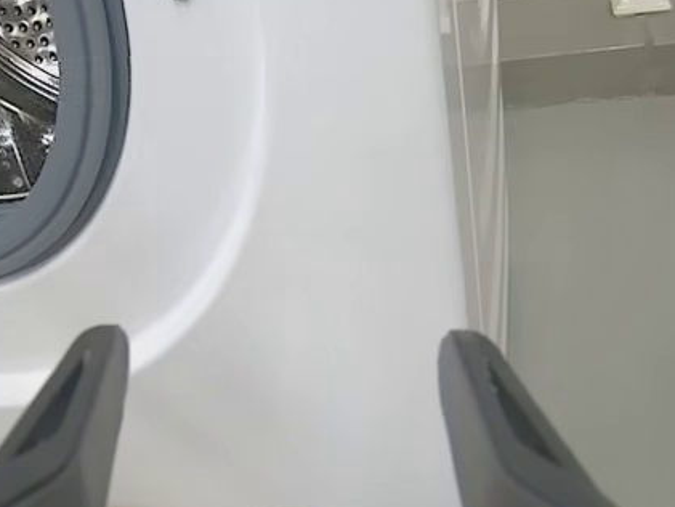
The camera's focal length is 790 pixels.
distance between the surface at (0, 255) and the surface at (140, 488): 18 cm
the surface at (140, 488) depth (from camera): 49 cm
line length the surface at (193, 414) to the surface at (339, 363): 10 cm
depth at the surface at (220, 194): 35 cm
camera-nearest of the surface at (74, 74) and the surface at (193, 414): the surface at (74, 74)
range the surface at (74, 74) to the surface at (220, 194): 8 cm
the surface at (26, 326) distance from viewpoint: 44 cm
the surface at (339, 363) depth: 39 cm
